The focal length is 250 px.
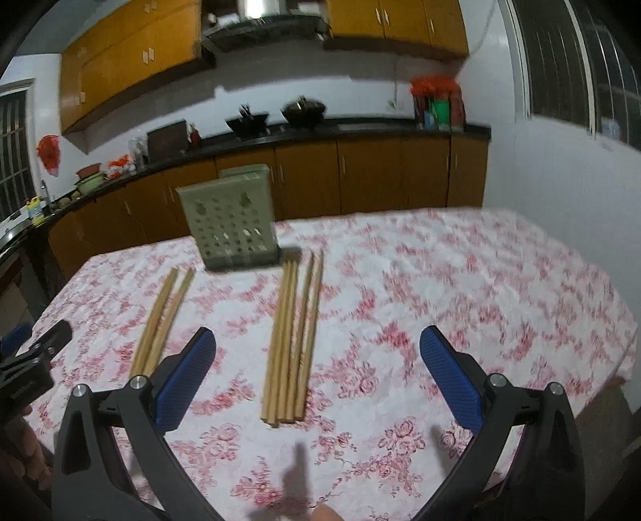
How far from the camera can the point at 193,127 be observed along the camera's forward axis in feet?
5.218

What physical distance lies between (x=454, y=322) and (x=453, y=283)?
0.074 meters

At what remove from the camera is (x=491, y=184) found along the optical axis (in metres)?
1.437

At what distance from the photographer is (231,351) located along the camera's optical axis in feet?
0.765

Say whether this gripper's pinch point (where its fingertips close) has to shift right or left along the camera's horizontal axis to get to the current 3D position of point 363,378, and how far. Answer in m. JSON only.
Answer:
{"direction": "right", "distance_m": 0.039}

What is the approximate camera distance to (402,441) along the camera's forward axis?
144 millimetres

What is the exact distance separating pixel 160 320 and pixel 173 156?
1.807 meters

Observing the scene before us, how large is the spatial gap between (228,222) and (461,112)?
205.5 centimetres

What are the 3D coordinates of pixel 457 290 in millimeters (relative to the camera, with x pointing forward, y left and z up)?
(280, -178, -37)

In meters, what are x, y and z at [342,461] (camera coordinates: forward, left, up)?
(0.136, -0.018, -0.146)

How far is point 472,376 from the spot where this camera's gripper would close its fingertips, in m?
0.081

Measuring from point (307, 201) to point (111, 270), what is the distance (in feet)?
4.046

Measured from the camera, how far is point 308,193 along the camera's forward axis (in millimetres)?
1479

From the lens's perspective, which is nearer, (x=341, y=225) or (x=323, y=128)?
(x=341, y=225)

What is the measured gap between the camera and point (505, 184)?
128.2 centimetres

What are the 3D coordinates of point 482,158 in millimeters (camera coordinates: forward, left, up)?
(1403, -1208, 755)

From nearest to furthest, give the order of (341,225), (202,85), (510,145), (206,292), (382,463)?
(382,463) → (206,292) → (341,225) → (510,145) → (202,85)

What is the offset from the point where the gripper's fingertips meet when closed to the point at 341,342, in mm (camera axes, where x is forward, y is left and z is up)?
(107, -22, -45)

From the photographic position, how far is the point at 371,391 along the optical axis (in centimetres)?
18.6

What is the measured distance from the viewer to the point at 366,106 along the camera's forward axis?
167.7cm

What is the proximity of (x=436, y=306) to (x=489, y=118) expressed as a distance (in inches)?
72.42

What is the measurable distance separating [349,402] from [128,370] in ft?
0.807

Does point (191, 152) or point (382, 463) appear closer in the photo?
point (382, 463)

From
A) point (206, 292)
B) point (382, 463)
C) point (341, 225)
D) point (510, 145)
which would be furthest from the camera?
point (510, 145)

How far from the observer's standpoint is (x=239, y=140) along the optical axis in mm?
1442

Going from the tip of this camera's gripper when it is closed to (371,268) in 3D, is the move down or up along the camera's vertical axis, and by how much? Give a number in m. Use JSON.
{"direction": "up", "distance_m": 0.026}

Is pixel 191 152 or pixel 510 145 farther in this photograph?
pixel 191 152
